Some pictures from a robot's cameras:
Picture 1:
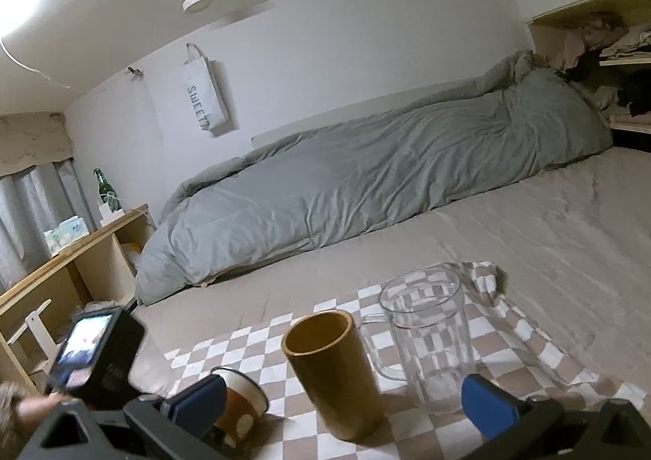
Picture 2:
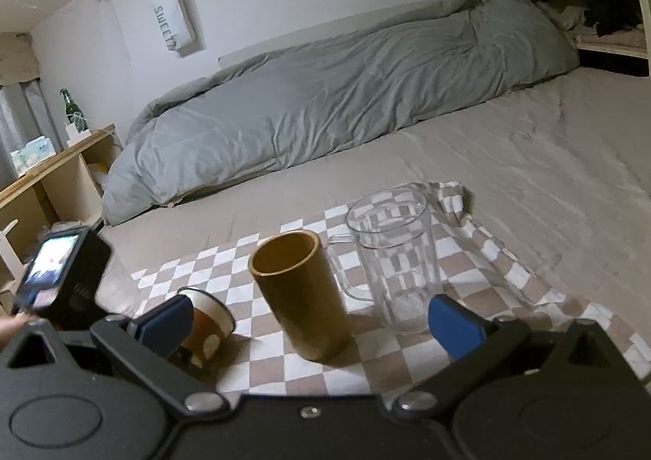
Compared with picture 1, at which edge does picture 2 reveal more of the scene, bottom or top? Bottom.
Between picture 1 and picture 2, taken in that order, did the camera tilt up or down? Down.
